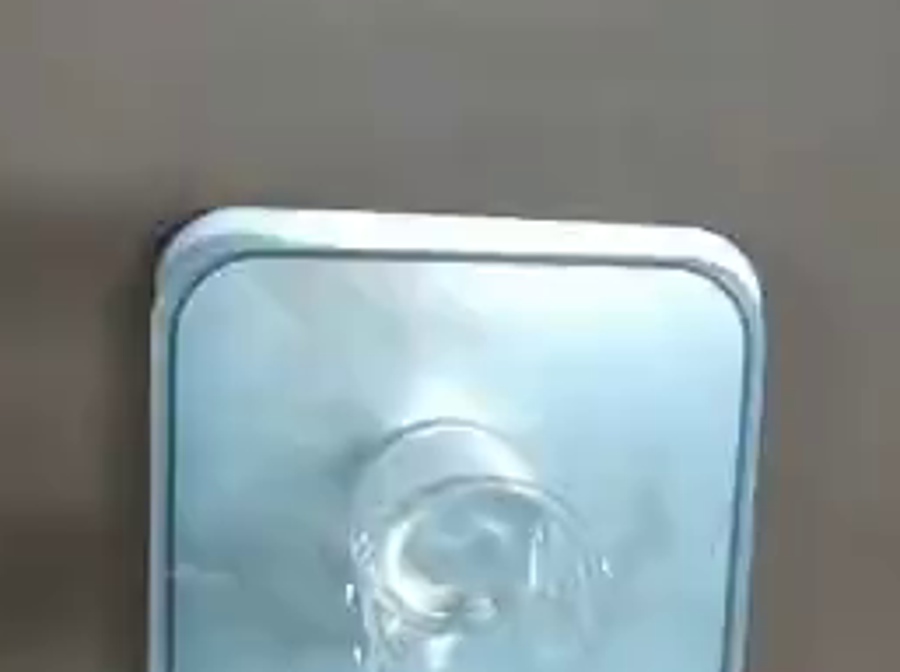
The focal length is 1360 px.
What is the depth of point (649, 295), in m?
0.315
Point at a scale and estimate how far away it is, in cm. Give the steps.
Pixel: (457, 439)
Edges: (153, 605), (745, 616)
Size in pixels = √((745 − 153)² + (616 − 605)²) = 592 px
True size ≈ 14.1 cm
Depth = focal length × true size ÷ size in pixels = 1360 × 14.1 ÷ 592 = 32.4 cm
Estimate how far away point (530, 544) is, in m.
0.317
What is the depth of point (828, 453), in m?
0.362
